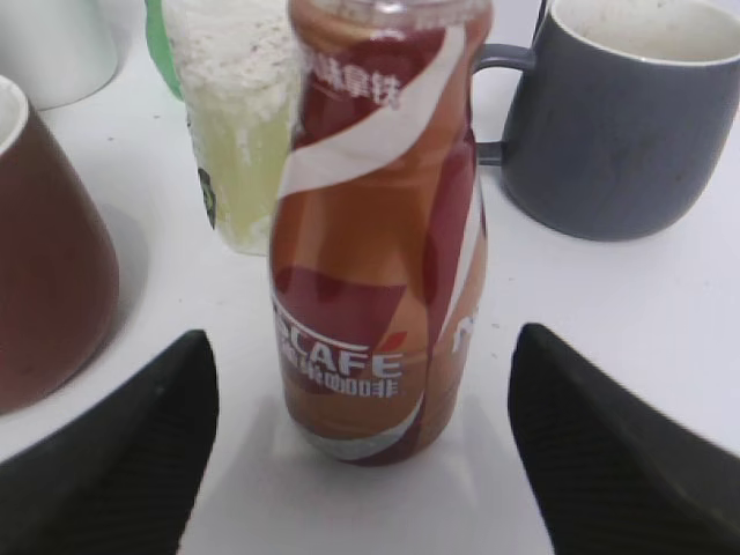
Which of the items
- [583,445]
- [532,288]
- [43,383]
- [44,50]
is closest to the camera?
[583,445]

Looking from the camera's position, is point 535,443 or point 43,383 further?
point 43,383

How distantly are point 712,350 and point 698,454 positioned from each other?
16.0cm

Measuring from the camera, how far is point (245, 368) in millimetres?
197

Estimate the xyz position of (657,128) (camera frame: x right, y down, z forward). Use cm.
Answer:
(10.1, -4.6, 20.4)

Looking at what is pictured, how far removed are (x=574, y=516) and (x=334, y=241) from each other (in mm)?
65

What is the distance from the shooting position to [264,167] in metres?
0.204

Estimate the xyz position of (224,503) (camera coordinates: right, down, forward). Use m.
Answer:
(-0.042, 0.071, 0.165)

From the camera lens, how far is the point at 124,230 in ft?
0.814

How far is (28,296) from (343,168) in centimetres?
11.0

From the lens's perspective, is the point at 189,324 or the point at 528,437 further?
the point at 189,324

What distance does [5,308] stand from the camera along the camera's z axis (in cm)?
15.7

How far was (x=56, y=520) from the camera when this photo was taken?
2.47 inches

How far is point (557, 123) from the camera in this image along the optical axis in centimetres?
22.2

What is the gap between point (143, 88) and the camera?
33.5 cm

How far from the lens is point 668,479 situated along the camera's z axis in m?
0.069

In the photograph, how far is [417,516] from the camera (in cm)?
16.4

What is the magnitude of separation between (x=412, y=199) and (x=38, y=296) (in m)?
0.119

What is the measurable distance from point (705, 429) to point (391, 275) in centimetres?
13.6

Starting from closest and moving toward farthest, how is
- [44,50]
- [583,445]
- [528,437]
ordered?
[583,445] → [528,437] → [44,50]

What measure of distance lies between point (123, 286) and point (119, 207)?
51mm

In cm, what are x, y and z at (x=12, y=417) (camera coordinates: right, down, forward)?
(-11.4, 5.1, 18.1)
